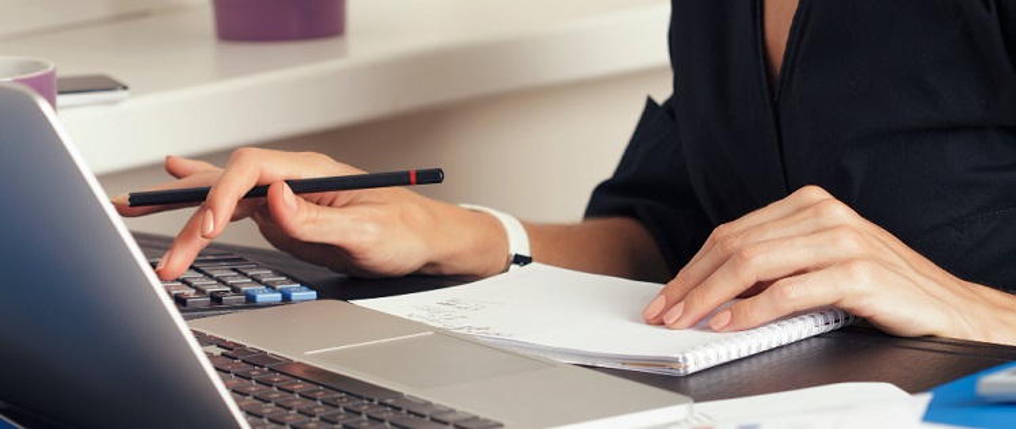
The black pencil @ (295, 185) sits 129 cm from the camera.
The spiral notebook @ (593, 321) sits 120 cm from the camera.
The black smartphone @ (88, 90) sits 163 cm from the camera.
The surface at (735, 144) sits 152 cm from the camera.
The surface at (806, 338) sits 118 cm from the camera.
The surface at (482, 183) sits 210 cm from the camera.
